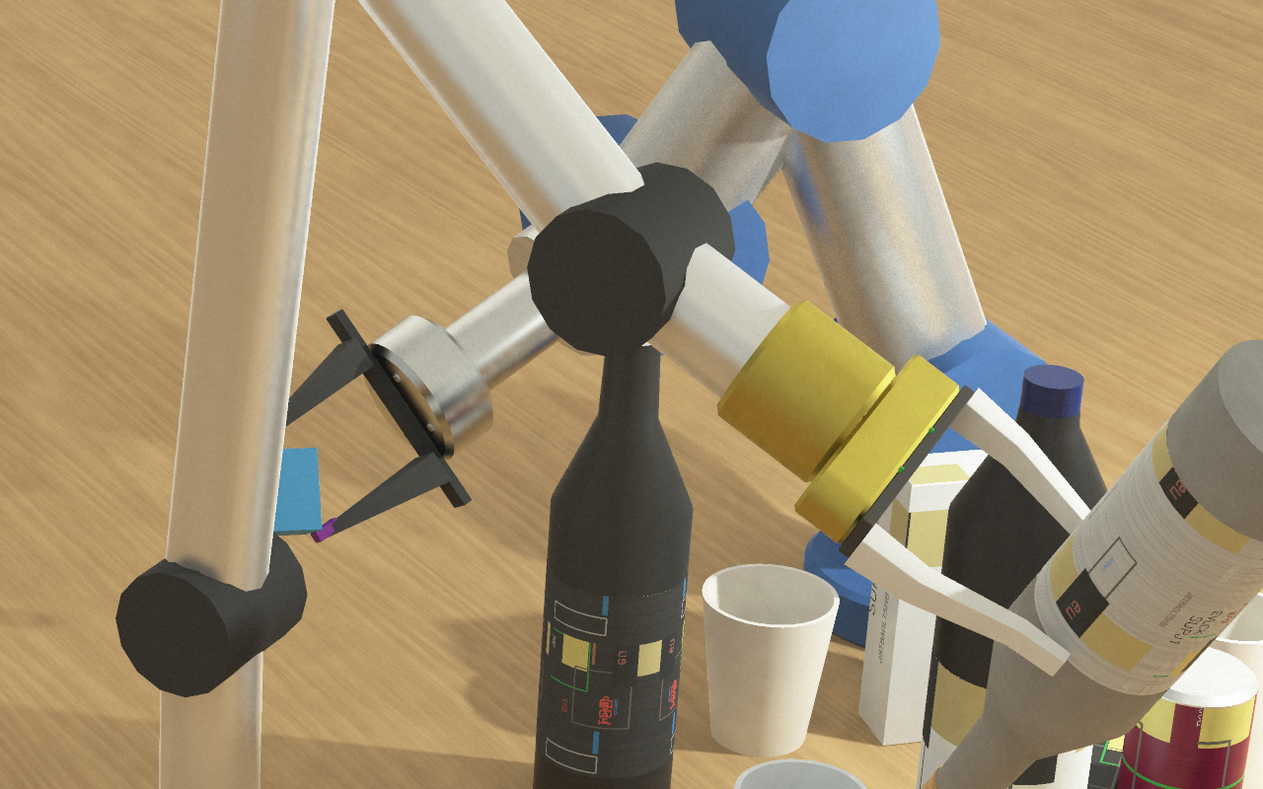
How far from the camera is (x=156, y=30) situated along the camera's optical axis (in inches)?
119.73

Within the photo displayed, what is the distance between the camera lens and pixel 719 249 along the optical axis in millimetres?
1470

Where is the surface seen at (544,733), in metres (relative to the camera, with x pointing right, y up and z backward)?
(-0.047, -0.184, -1.791)

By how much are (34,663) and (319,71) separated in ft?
1.802

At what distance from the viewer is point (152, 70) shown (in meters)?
2.935

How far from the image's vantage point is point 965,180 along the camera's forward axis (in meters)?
2.809

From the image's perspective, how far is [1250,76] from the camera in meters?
3.131

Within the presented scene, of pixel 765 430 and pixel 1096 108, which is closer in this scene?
pixel 765 430

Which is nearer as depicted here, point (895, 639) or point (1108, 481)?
point (895, 639)

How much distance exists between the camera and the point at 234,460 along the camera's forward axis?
160.4 cm

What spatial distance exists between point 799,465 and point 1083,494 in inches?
9.57

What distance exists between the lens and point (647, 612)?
5.717ft

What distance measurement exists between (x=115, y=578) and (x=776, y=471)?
0.470 metres

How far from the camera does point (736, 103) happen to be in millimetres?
1857

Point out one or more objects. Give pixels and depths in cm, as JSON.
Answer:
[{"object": "cup", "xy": [765, 654], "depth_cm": 185.4}]

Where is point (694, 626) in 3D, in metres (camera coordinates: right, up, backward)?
(0.039, -0.143, -2.032)

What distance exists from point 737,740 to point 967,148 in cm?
110.5

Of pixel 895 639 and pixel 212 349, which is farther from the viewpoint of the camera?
pixel 895 639
